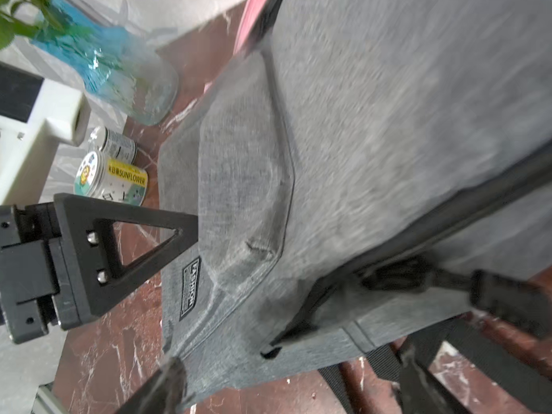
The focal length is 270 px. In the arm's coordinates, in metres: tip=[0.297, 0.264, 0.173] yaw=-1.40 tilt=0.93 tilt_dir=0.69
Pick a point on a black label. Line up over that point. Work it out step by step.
Black label: pixel (191, 271)
Where the gripper would land: (398, 334)
Error right in the picture ≈ -0.125 m
Error up in the picture ≈ 0.044 m
Picture right, in the arm's axes = (cos(yaw), sin(yaw)) = (cos(-1.40), sin(-1.40)) = (0.170, -0.985)
Picture up, in the arm's axes = (-sin(yaw), cos(yaw)) = (0.985, 0.170)
Move = error right * picture right + error up * picture up = -0.125 * (0.170, -0.985) + 0.044 * (0.985, 0.170) = (0.022, 0.131) m
Target = tip + move = (0.297, 0.264) + (0.022, 0.131) = (0.319, 0.395) m
Length of the move = sqrt(0.022^2 + 0.131^2) = 0.133 m
Lined up before the move (within 0.02 m)? 0.133 >= 0.02, so no
